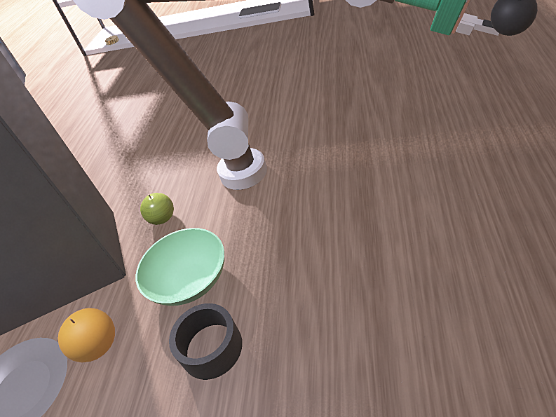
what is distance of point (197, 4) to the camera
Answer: approx. 173.5cm
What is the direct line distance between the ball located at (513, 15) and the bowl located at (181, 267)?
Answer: approx. 68.1cm
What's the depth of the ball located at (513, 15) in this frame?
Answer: approx. 66.1cm
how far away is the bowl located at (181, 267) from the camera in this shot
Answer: approx. 74.9cm
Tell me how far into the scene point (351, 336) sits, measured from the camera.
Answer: approx. 59.8cm
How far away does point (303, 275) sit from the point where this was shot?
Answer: approx. 68.7cm
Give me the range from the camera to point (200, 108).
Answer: approx. 75.2cm
